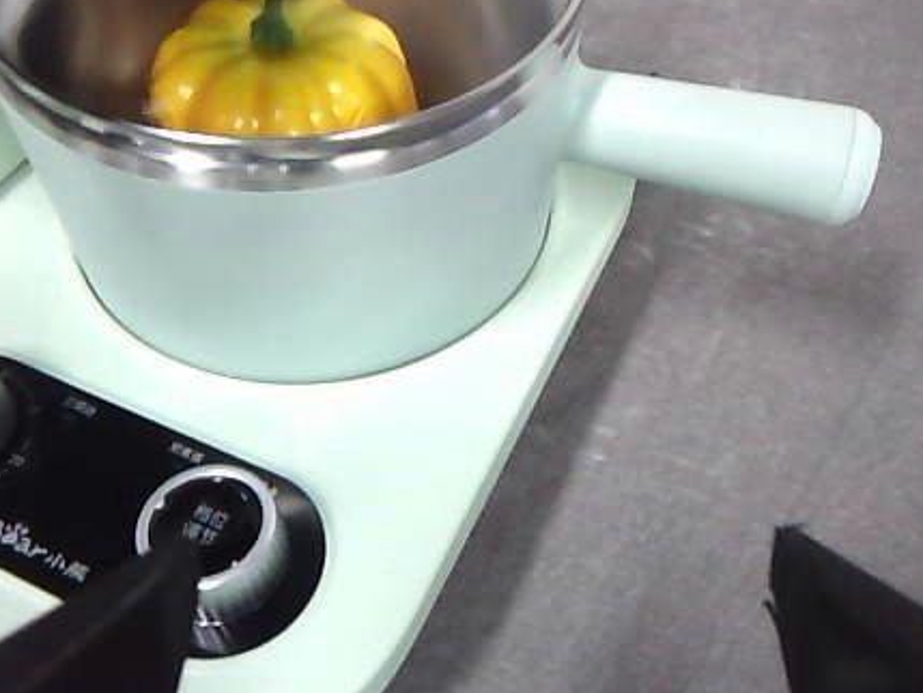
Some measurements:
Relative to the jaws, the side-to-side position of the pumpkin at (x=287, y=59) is 2.3 in to the left.
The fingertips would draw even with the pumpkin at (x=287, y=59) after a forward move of 7.5 in.
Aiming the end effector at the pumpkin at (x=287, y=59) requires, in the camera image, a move up.
